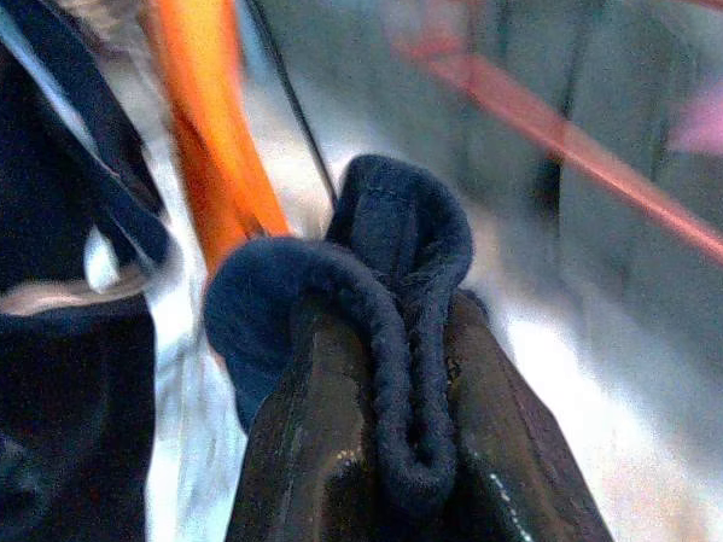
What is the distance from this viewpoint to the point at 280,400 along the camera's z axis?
2.57 inches

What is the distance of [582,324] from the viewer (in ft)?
2.780

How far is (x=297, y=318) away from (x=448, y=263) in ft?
0.091

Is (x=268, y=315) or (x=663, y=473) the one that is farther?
(x=663, y=473)

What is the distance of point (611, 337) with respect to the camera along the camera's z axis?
831 millimetres

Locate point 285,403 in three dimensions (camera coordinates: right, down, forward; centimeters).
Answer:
(-1.0, 1.8, 6.4)

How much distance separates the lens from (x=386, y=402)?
0.061 m

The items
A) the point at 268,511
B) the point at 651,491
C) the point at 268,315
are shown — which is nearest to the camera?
the point at 268,511

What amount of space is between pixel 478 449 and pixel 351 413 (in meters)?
0.016

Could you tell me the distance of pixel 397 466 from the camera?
2.24 inches

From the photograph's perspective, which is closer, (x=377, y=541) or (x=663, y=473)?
(x=377, y=541)

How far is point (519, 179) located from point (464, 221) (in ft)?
2.923

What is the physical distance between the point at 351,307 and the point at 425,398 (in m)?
0.020

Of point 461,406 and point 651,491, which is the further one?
point 651,491

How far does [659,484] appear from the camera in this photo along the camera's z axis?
712mm

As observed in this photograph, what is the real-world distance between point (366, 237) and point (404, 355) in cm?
3.5

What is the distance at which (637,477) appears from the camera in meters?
0.726

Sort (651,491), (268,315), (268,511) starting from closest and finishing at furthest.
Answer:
(268,511) → (268,315) → (651,491)

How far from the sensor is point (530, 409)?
6.3cm

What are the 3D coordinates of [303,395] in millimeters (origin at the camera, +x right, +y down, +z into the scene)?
(-7, 16, 63)

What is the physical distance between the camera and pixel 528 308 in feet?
2.863

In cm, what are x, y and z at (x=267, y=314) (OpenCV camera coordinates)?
(-1.9, 0.9, 9.7)
